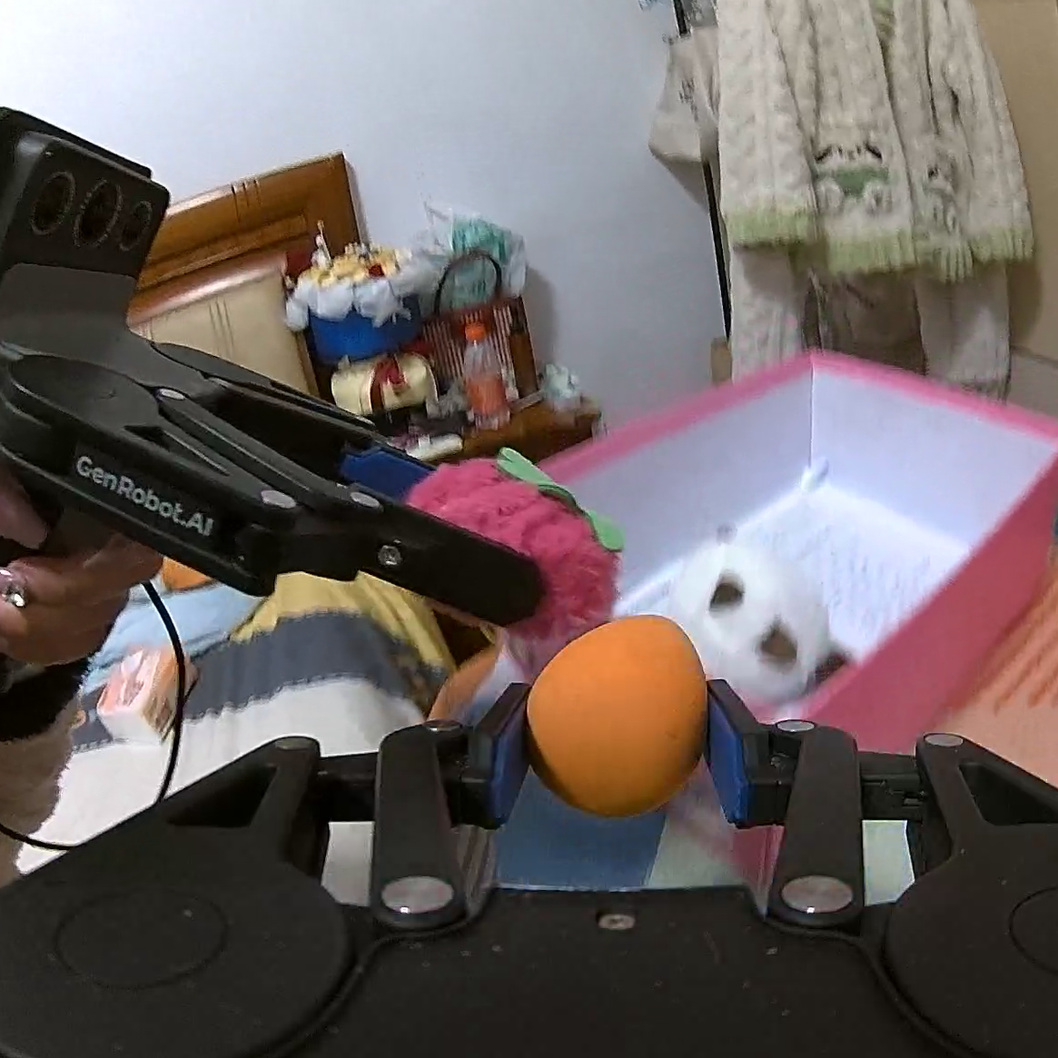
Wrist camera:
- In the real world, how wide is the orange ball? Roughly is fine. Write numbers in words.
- three centimetres
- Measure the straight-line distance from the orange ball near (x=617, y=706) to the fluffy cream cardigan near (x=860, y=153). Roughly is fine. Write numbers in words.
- ninety-five centimetres
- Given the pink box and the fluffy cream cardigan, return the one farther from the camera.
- the fluffy cream cardigan
